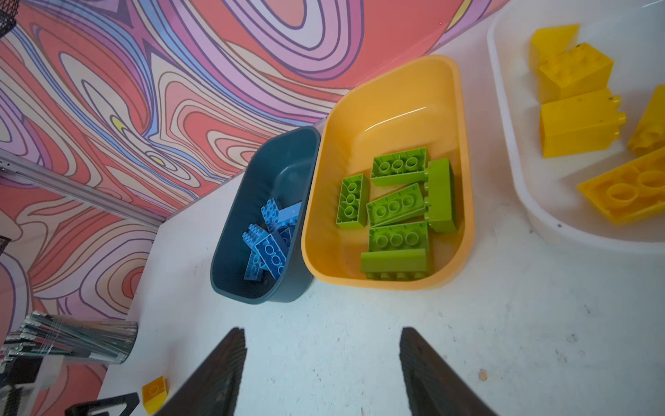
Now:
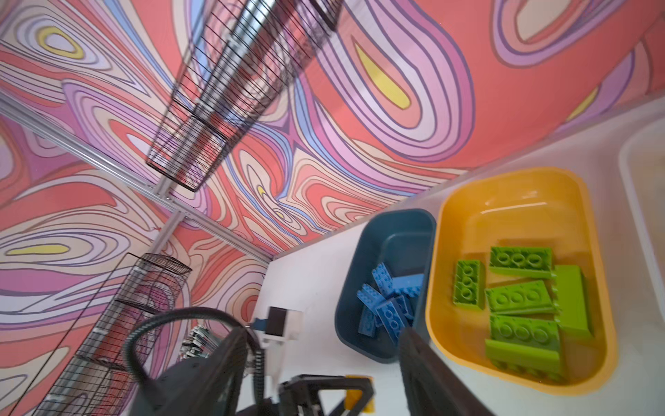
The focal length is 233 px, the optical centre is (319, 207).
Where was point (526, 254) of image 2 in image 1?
[405, 158]
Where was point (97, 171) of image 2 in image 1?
out of view
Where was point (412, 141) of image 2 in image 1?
[299, 49]
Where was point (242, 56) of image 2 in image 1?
out of view
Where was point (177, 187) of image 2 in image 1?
out of view
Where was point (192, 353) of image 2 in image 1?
[19, 350]
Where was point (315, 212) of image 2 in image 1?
[203, 154]
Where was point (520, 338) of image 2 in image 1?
[394, 245]
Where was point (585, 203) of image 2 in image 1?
[455, 85]
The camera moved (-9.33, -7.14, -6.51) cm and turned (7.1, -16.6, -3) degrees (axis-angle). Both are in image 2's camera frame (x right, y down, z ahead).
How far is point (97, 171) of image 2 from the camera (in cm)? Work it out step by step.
Match in image 1: out of view, so can't triangulate
Depth ≈ 71.5 cm
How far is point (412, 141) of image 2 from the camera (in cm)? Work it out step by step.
Match in image 1: (299, 49)
Lens distortion: small, but non-square pixels can throw off triangulation
Depth ≈ 47.5 cm
